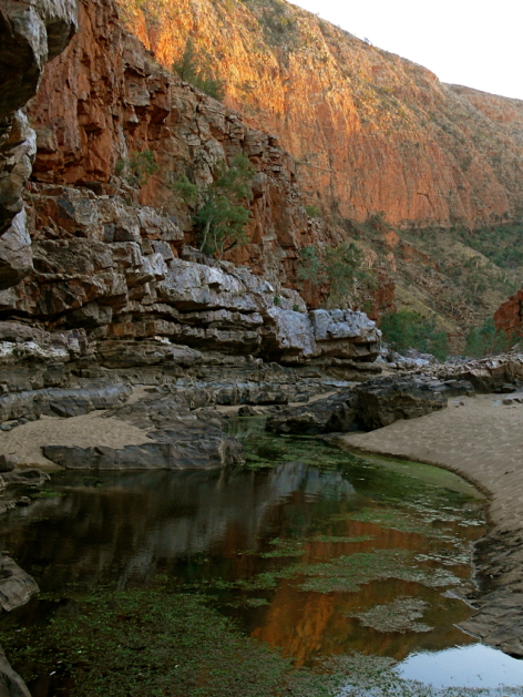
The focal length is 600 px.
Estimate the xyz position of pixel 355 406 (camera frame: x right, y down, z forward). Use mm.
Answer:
(3686, 2273, 23781)

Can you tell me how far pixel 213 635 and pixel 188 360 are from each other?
27.3 metres

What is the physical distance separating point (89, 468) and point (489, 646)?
10.7m

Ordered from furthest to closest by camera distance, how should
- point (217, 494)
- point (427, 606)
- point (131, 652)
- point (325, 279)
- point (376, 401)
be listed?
point (325, 279) → point (376, 401) → point (217, 494) → point (427, 606) → point (131, 652)

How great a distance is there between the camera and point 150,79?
44.0 metres

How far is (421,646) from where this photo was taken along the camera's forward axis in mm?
5968

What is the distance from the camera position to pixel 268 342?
1627 inches

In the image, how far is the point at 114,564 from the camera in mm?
8218

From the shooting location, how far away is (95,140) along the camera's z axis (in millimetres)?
34039

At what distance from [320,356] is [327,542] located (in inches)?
1426

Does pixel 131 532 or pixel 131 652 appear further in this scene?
pixel 131 532

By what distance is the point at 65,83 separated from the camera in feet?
103

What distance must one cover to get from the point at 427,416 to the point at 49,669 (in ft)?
58.7

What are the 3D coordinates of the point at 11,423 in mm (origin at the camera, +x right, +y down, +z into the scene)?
(-6970, 2102, 16646)

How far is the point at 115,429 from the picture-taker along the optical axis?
1710 cm

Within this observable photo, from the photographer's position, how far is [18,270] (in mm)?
12382

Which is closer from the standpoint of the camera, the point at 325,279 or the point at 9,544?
the point at 9,544

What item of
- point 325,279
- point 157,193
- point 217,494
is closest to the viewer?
point 217,494

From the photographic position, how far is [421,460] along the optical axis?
56.3ft

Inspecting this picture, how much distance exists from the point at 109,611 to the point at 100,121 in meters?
32.6

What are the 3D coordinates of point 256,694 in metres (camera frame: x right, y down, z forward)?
(-0.04, 2.87, 4.97)

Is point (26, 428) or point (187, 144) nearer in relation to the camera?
point (26, 428)

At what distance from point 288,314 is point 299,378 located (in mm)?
5288
